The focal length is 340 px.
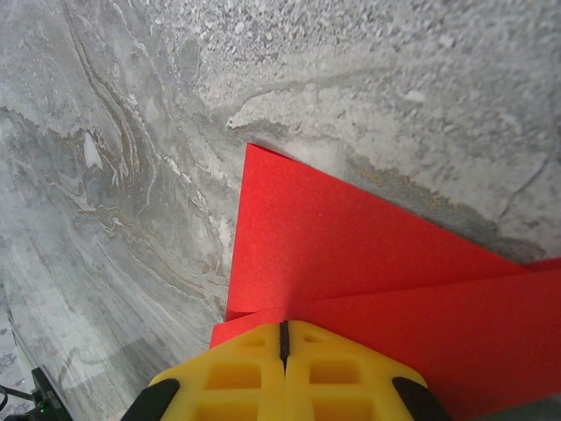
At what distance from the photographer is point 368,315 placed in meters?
0.075

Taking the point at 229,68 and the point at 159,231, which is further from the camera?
the point at 159,231

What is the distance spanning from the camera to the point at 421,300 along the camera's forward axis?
6.6 centimetres

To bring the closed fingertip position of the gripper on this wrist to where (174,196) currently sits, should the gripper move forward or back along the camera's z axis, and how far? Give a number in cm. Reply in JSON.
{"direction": "forward", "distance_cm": 3.0}

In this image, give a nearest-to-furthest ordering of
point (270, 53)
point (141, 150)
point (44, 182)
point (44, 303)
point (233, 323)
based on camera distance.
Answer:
point (270, 53) → point (233, 323) → point (141, 150) → point (44, 182) → point (44, 303)

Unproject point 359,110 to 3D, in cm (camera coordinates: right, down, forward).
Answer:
(1.5, -2.0, 6.7)

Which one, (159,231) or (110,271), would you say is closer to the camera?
(159,231)

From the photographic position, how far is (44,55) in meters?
0.185

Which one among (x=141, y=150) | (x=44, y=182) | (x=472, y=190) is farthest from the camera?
(x=44, y=182)

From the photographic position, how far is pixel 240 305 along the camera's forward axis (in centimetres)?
10.6

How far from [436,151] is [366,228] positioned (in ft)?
0.069

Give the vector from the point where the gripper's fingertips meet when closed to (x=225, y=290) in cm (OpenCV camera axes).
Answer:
(-2.0, -0.9, 2.1)

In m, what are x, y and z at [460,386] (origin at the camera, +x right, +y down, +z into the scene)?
(0.034, 0.034, 0.065)

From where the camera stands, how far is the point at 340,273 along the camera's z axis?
7.9cm

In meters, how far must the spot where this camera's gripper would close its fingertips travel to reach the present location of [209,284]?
0.038

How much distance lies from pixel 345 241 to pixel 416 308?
0.065 ft

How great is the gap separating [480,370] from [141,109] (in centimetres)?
12.7

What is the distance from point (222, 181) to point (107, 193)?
0.305 ft

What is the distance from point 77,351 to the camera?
0.971 ft

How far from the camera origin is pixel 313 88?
0.073m

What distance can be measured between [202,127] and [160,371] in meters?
0.131

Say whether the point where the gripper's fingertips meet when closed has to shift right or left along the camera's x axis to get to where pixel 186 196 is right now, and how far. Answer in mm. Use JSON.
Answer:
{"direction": "left", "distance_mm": 34}

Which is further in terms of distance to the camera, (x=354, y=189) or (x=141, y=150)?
(x=141, y=150)

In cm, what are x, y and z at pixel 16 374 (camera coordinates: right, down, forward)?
(-52.1, 32.2, 66.6)

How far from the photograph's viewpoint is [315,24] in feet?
0.228

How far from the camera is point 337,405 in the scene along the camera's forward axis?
0.191ft
